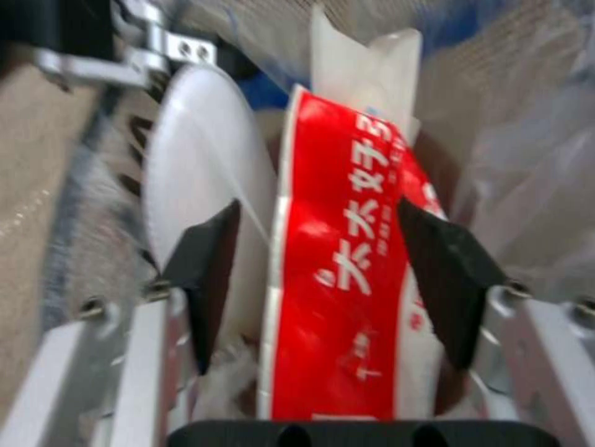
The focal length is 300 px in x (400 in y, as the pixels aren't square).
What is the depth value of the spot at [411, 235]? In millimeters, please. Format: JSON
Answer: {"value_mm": 121}
